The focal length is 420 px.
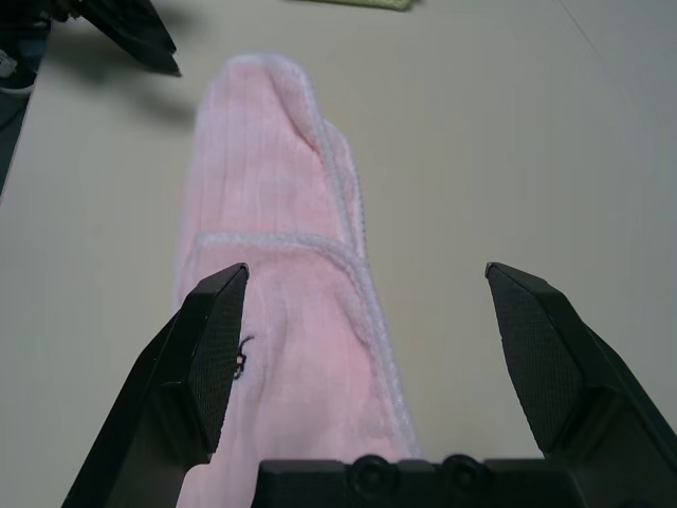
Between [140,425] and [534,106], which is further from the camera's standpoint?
[534,106]

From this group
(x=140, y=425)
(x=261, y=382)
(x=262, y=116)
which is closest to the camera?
(x=140, y=425)

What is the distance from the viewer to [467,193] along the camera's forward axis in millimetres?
289

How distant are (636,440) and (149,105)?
339 mm

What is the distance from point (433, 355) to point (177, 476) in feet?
0.59

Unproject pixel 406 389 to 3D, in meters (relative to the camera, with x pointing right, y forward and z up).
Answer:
(0.041, 0.231, -0.076)

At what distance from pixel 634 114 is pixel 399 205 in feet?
0.72

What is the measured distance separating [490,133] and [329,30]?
16.5 cm

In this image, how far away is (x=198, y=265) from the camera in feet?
0.84

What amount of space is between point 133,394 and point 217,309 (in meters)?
0.03

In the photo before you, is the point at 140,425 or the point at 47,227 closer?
the point at 140,425

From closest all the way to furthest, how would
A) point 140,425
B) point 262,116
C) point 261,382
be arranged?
point 140,425, point 261,382, point 262,116

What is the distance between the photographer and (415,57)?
34.8 centimetres

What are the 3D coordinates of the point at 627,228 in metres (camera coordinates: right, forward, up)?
(0.201, 0.281, 0.017)

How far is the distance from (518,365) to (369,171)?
0.21 m

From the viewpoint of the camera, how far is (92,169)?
0.28 metres

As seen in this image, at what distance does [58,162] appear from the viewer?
0.918 feet

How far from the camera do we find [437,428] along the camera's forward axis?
22.5 cm

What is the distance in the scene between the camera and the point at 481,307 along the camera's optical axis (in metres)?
0.26

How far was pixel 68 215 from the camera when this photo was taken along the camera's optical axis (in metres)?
0.27

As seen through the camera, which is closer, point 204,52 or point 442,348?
point 442,348

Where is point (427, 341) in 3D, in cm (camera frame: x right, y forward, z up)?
(5.6, 24.4, -5.1)

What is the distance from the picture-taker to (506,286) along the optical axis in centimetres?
11.0
